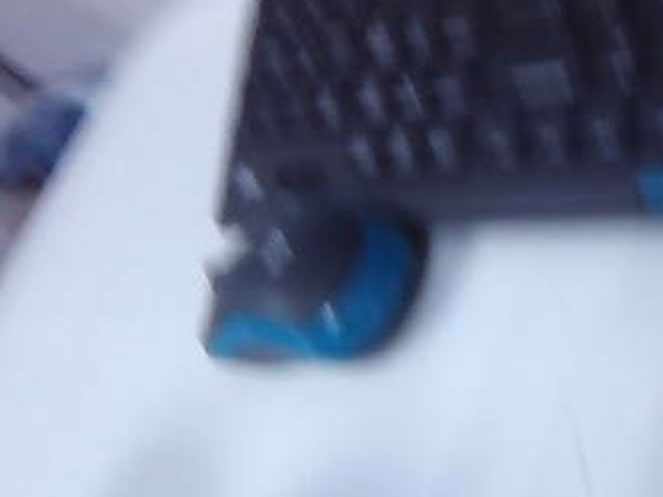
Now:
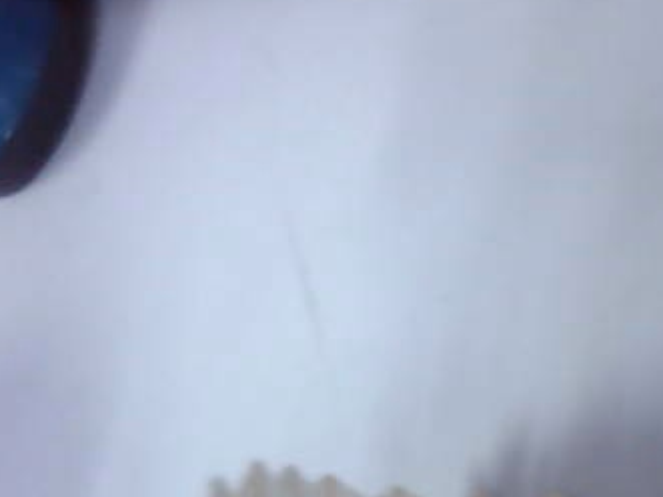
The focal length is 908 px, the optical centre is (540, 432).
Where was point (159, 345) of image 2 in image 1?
[472, 490]
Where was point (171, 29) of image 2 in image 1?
[491, 276]
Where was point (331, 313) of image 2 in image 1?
[598, 487]
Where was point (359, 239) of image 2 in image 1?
[621, 441]
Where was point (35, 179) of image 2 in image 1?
[381, 361]
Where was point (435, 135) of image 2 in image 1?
out of view
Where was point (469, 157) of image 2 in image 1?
out of view
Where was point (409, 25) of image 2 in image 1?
out of view
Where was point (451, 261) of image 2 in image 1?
out of view
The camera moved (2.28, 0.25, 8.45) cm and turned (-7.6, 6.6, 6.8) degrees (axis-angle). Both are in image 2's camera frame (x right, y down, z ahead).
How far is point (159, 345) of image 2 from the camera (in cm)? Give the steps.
Match in image 1: (472, 490)
Lens distortion: small
Without the rotation = (472, 490) rotated by (7.6, -6.6, -6.8) degrees = (366, 384)
Parallax in x = 366 - 159 = 207 px
Pixels from centre = 366 - 540 = -174 px
Depth = (focal length × move right - pixels from centre × move ahead) / parallax = (908 × 2.28 - (-174) × 8.45) / 207 = (2070.24 - (-1470.3)) / 207 = 3540.54 / 207 = 17.1 cm
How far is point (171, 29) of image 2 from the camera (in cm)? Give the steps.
Match in image 1: (491, 276)
Lens distortion: small
Without the rotation = (491, 276) rotated by (7.6, -6.6, -6.8) degrees = (355, 159)
Parallax in x = 355 - 171 = 184 px
Pixels from centre = 355 - 540 = -185 px
Depth = (focal length × move right - pixels from centre × move ahead) / parallax = (908 × 2.28 - (-185) × 8.45) / 184 = (2070.24 - (-1563.25)) / 184 = 3633.49 / 184 = 19.7 cm
